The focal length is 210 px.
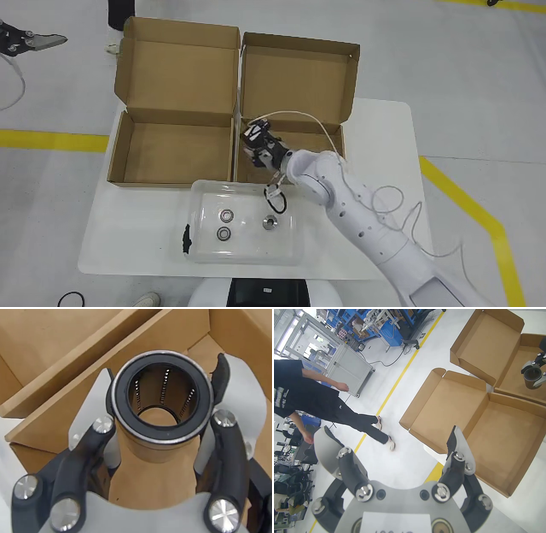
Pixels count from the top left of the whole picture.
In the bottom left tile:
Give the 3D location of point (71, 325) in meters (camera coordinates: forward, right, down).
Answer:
(0.227, -0.075, -0.107)

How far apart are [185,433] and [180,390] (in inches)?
1.32

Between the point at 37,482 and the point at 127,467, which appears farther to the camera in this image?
the point at 127,467

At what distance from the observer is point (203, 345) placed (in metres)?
0.214

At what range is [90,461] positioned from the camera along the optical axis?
0.083 m

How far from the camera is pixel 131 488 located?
23.2 centimetres

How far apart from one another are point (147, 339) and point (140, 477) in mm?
138

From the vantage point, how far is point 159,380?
0.397ft

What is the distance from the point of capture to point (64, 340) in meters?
0.229

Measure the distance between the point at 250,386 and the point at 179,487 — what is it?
16.0cm

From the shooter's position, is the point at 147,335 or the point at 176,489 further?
the point at 176,489

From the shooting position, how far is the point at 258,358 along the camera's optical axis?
0.173m

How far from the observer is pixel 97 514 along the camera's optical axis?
6.8cm

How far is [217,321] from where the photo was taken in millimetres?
181

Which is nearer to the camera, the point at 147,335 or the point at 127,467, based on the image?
the point at 147,335

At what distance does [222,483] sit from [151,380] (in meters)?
0.068

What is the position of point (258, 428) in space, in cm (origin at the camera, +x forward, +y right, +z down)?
(8.7, 5.0, 0.4)

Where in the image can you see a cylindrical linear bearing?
[162, 434]
